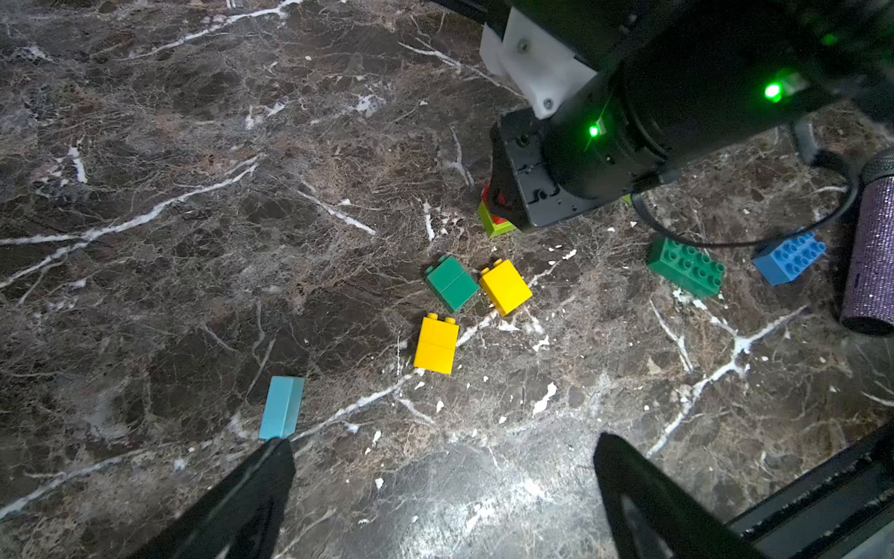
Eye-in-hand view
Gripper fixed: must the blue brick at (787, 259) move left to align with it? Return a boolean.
true
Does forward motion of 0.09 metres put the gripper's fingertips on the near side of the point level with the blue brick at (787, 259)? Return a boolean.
true
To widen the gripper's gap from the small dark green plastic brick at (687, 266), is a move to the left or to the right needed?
left
